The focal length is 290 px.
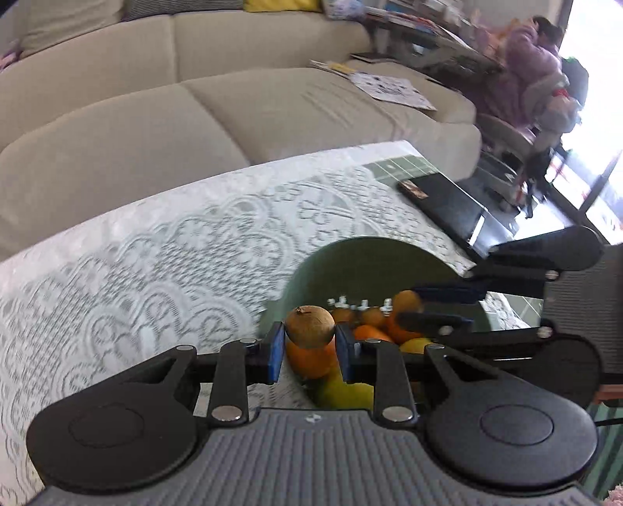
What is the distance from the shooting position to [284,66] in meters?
1.018

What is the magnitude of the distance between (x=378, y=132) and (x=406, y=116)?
0.197m

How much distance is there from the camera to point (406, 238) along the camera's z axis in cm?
41.7

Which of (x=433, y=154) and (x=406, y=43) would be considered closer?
(x=433, y=154)

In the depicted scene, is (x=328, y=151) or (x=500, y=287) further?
(x=328, y=151)

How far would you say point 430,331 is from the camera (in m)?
0.171

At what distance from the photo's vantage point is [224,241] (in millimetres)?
358

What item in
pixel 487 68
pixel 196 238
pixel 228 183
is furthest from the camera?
pixel 487 68

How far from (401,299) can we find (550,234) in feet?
0.394

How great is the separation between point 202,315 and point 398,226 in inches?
12.08

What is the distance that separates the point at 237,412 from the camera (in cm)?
6.2

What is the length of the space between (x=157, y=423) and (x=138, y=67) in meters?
1.109

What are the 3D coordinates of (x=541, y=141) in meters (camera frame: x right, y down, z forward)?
(1.208, -0.626, 1.089)

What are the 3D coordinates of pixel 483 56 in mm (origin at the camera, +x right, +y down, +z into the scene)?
(831, -995, 970)

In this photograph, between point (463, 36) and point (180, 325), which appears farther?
point (463, 36)

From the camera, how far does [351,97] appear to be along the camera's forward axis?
777 mm

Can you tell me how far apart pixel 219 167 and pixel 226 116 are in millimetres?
229

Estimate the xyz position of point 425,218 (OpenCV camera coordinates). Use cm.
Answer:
(18.7, -6.9, 45.9)

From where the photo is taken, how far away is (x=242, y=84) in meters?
0.755

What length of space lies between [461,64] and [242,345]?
5.749 ft

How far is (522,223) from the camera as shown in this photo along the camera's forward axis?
1.428 meters

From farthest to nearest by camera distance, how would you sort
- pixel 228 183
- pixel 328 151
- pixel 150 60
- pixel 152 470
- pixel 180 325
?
pixel 150 60 → pixel 328 151 → pixel 228 183 → pixel 180 325 → pixel 152 470

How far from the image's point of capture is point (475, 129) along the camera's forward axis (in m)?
1.002
